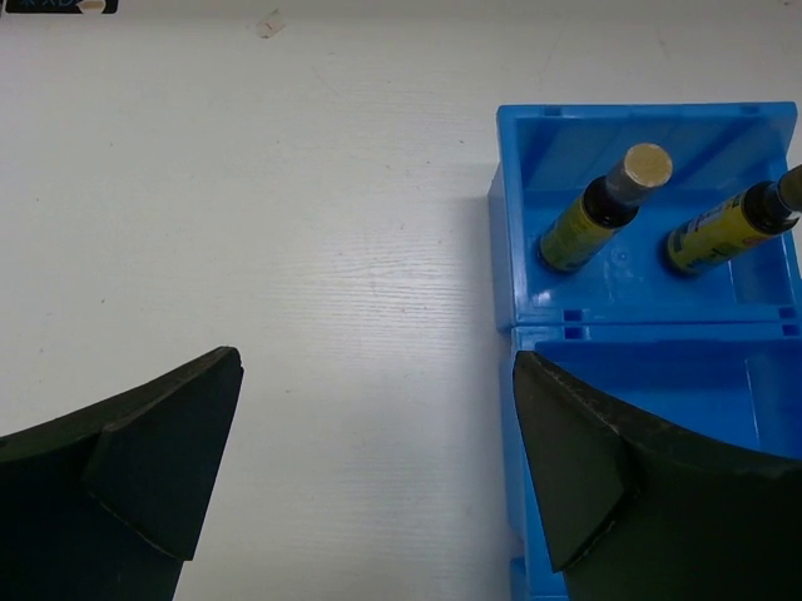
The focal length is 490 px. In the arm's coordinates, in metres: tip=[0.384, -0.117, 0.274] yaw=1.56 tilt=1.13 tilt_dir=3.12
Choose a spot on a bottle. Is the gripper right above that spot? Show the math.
Bottle: pixel (610, 200)
Going straight down, the gripper lands at: (375, 403)
Gap right in the image ≈ 0.145 m
Gap up in the image ≈ 0.118 m
Image right, in the arm's axes = (cos(yaw), sin(yaw)) = (cos(1.56), sin(1.56)) = (0.011, 1.000)
Image up, in the arm's axes = (-sin(yaw), cos(yaw)) = (-1.000, 0.011)
Move = gap right × image right + gap up × image up = 0.145 × (0.011, 1.000) + 0.118 × (-1.000, 0.011) = (-0.116, 0.146) m
New position = tip + move = (0.384, -0.117) + (-0.116, 0.146) = (0.268, 0.029) m
Distance to move = √((-0.116)² + 0.146²) = 0.186 m
Lined up (within 0.02 m)? 0.186 ≥ 0.02, so no
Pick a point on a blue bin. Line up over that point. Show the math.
Blue bin: pixel (724, 147)
Going straight down, the gripper lands at: (375, 403)
Gap right in the image ≈ 0.259 m
Gap up in the image ≈ 0.186 m
Image right, in the arm's axes = (cos(yaw), sin(yaw)) = (cos(1.56), sin(1.56)) = (0.011, 1.000)
Image up, in the arm's axes = (-sin(yaw), cos(yaw)) = (-1.000, 0.011)
Move = gap right × image right + gap up × image up = 0.259 × (0.011, 1.000) + 0.186 × (-1.000, 0.011) = (-0.183, 0.261) m
New position = tip + move = (0.384, -0.117) + (-0.183, 0.261) = (0.201, 0.144) m
Distance to move = √((-0.183)² + 0.261²) = 0.319 m
Lined up to begin with (within 0.02 m)? 0.319 ≥ 0.02, so no
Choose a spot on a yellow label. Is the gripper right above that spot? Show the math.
Yellow label: pixel (719, 234)
Going straight down, the gripper lands at: (375, 403)
Gap right in the image ≈ 0.244 m
Gap up in the image ≈ 0.115 m
Image right, in the arm's axes = (cos(yaw), sin(yaw)) = (cos(1.56), sin(1.56)) = (0.011, 1.000)
Image up, in the arm's axes = (-sin(yaw), cos(yaw)) = (-1.000, 0.011)
Move = gap right × image right + gap up × image up = 0.244 × (0.011, 1.000) + 0.115 × (-1.000, 0.011) = (-0.112, 0.245) m
New position = tip + move = (0.384, -0.117) + (-0.112, 0.245) = (0.272, 0.128) m
Distance to move = √((-0.112)² + 0.245²) = 0.269 m
Lined up (within 0.02 m)? 0.269 ≥ 0.02, so no
